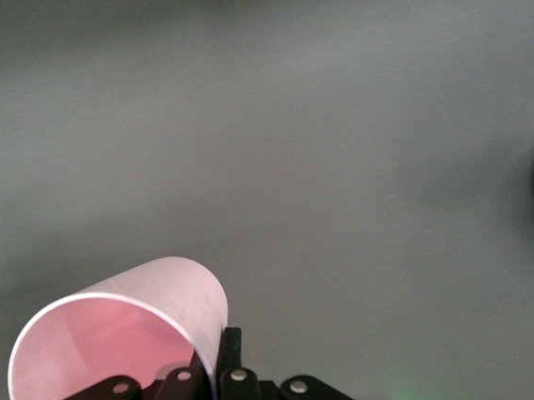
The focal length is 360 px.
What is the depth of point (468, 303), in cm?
61.1
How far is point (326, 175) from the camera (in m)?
0.541
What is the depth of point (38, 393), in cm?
14.1
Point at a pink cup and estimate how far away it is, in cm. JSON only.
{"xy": [139, 323], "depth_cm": 19.5}
